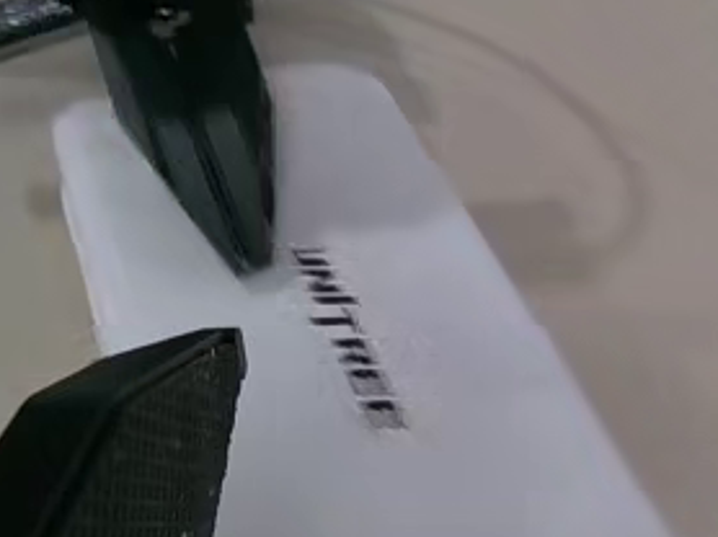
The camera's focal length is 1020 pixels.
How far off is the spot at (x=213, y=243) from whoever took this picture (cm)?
23.4
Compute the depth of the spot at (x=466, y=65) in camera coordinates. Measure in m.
0.331
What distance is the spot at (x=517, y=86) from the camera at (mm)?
328
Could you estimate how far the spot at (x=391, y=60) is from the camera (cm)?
32.7
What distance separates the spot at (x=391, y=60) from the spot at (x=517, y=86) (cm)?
4.1
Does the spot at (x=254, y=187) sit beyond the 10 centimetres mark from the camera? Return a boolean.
True
